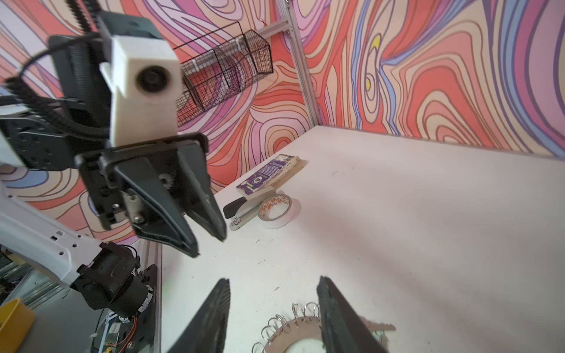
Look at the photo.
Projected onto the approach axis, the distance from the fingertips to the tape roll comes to 0.354 meters.
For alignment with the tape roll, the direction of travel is right.
